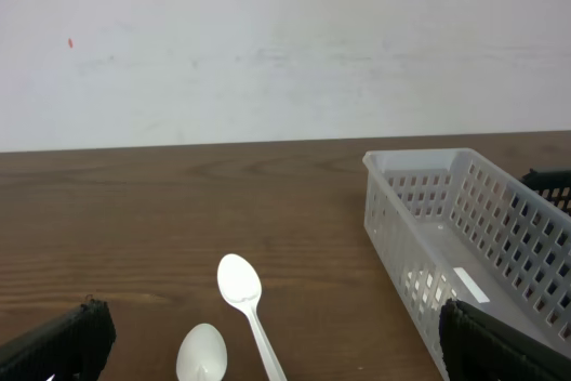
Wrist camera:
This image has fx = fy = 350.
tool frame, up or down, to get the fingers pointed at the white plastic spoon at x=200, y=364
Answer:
down
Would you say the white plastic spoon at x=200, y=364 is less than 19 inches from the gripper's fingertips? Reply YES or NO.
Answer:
YES
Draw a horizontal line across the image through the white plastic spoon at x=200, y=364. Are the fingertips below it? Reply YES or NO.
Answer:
NO
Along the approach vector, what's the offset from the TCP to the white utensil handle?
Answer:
4.2 inches
